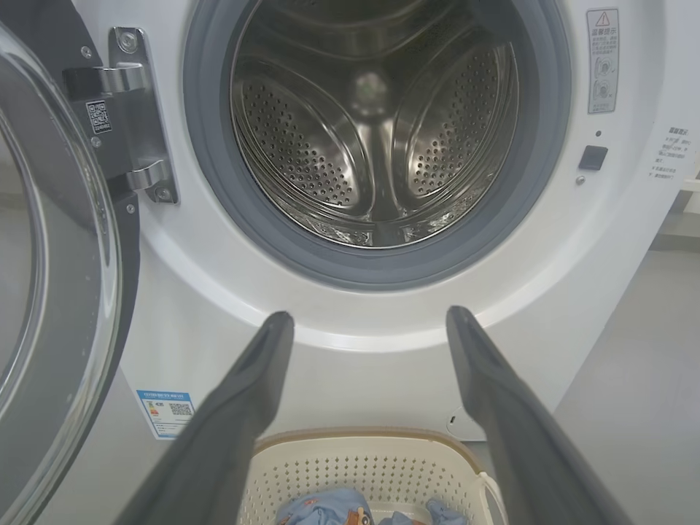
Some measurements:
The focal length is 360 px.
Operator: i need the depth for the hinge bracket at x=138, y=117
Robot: 0.29 m
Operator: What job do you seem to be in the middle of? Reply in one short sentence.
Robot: I seem to be doing the laundry, moving clothes between a basket and a washing machine.
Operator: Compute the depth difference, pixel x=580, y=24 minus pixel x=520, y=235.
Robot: -0.09 m
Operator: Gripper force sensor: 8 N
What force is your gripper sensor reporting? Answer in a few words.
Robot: It reads 8 N.
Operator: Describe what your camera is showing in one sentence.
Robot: An open, white front-loading washing machine with an empty metal drum stands behind a cream basket holding some blue fabric, with two dark gripper fingers in the foreground.
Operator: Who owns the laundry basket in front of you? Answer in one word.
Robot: Unknown
